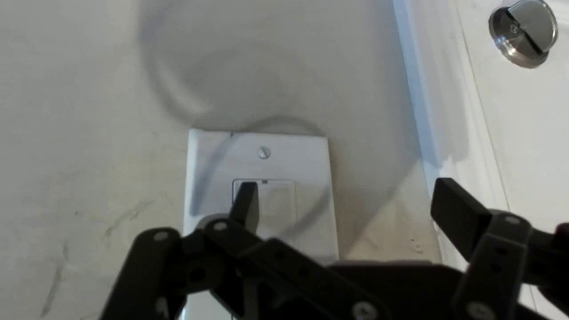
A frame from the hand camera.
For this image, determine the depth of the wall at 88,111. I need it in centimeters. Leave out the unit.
16.3
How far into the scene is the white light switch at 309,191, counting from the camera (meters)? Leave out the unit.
0.177
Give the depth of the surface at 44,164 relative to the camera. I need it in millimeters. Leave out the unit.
152
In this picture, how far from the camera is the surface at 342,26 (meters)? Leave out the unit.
0.226
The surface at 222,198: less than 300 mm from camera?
Yes.
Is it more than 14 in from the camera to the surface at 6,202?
No.
